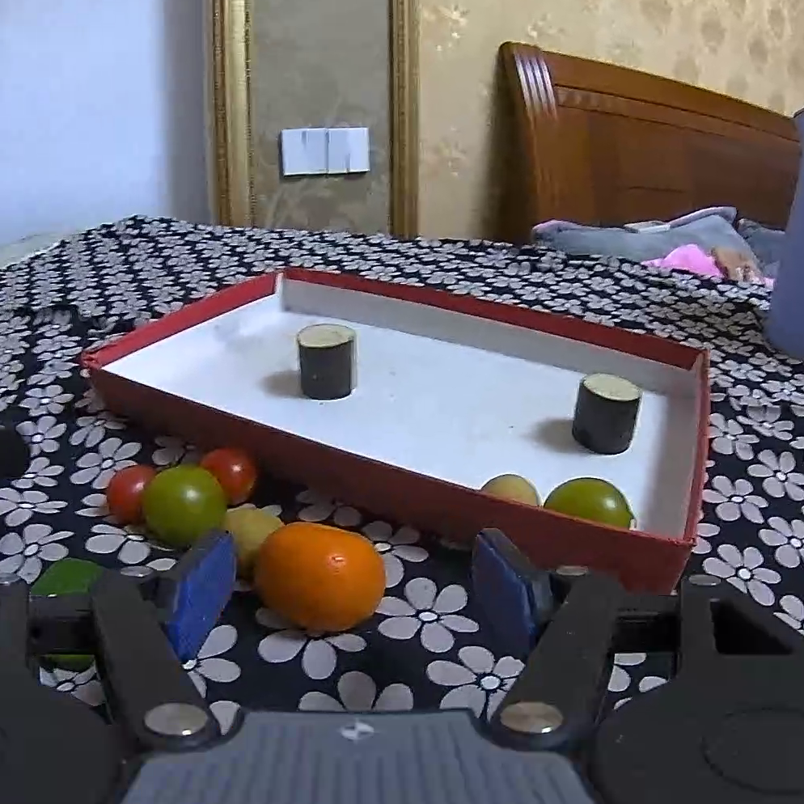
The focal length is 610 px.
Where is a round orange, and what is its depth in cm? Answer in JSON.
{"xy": [319, 574], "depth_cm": 18.1}
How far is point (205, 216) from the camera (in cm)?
114.5
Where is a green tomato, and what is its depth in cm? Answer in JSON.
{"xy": [590, 501], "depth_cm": 21.1}
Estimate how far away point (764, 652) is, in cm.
6.3
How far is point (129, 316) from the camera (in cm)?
44.7
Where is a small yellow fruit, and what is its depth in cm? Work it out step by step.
Location: (509, 489)
Edges: (486, 483), (537, 492)
Size in pixels = √((537 − 486)² + (492 − 483)²) = 52 px
True size ≈ 2.0 cm
Depth = focal length × true size / size in pixels = 610 × 2.0 / 52 = 23.5 cm
